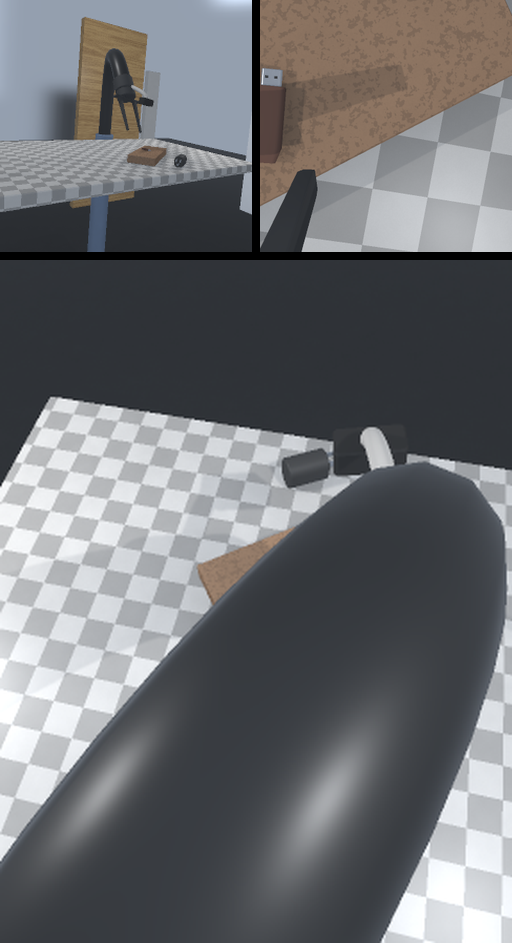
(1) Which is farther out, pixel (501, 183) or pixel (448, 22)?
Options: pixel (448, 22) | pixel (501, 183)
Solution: pixel (501, 183)
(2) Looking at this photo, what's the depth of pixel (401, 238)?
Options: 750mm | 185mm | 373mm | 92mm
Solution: 185mm
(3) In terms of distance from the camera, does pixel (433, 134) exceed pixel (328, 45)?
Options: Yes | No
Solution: Yes
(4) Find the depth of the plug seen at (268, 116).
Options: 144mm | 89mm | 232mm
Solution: 144mm
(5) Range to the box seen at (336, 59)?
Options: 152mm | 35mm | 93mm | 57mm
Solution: 152mm
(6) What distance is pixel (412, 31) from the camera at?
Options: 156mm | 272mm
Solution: 156mm
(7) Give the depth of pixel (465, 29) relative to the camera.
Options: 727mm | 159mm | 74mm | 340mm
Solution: 159mm
